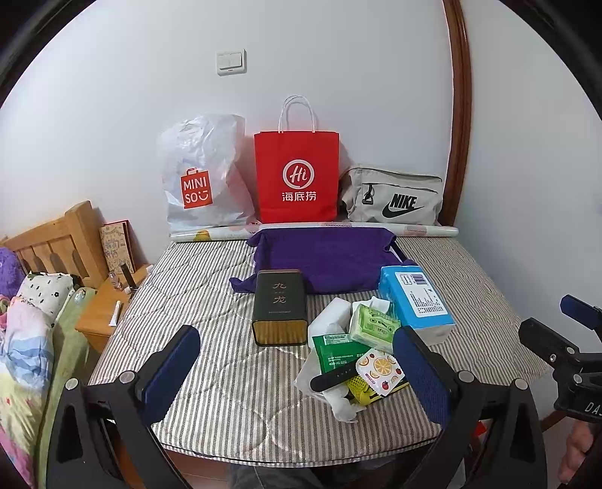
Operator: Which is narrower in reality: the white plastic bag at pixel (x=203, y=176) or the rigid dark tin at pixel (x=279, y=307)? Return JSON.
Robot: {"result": "rigid dark tin"}
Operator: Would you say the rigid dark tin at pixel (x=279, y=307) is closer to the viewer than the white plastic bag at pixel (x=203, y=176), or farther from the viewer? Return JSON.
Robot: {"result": "closer"}
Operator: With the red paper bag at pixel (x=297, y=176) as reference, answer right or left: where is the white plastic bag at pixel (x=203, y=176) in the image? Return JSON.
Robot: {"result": "left"}
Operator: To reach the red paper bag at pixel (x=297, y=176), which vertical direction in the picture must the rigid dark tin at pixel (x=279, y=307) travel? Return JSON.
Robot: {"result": "up"}
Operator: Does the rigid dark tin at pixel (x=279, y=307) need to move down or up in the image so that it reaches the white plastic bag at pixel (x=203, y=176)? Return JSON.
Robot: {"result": "up"}
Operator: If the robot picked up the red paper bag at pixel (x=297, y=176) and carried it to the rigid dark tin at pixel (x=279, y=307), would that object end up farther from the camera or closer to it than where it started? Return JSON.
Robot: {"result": "closer"}
